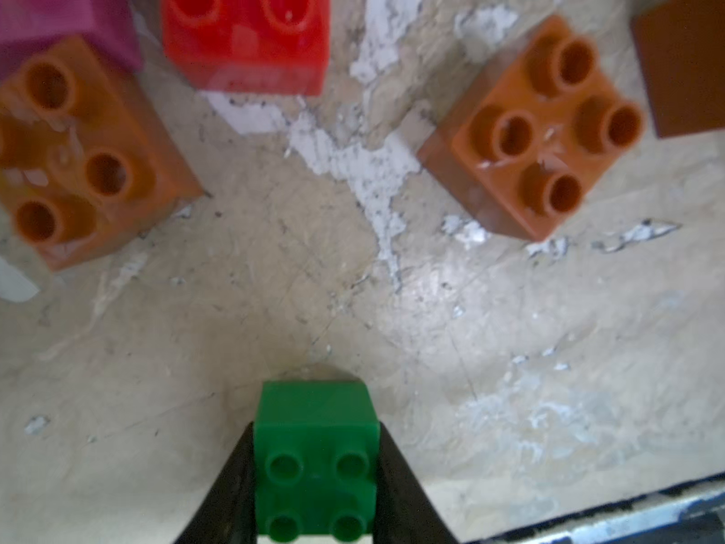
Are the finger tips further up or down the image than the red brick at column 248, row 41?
down
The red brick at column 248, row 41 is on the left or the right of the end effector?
left
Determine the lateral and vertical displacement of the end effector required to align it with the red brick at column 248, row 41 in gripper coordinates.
left 1.3 cm, up 9.8 cm
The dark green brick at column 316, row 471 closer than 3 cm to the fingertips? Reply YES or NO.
YES
